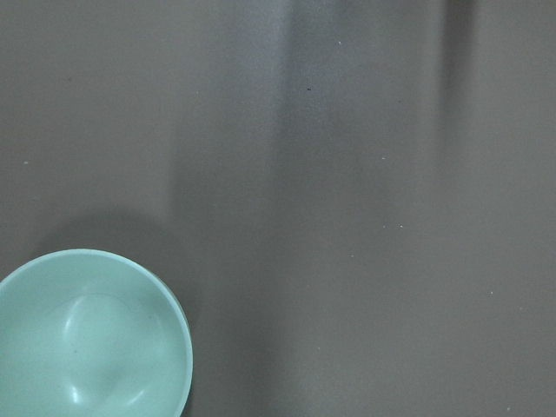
What distance separates point 69,208 from the camera? I need it in centimetres. Digits only.
Answer:
30.0
What distance separates point 36,236 from the camera? I need it in centimetres. Digits only.
Answer:
29.8
What distance separates point 105,182 from the camera? I need it in centimetres. Digits only.
Answer:
30.2
What distance separates point 240,375 from the camera? I need it in centimetres. Digits only.
Answer:
29.2
What distance separates point 123,387 from the camera? I need it in centimetres. Digits only.
Answer:
28.6
What distance separates point 520,320 from the camera? I need it in centimetres. Digits only.
Answer:
29.7
Estimate the true distance between point 327,394 and point 520,320. I need it in centimetres. Digits only.
Answer:
15.3
distance from camera to point 327,394? I need it in centimetres. Digits only.
Answer:
29.2
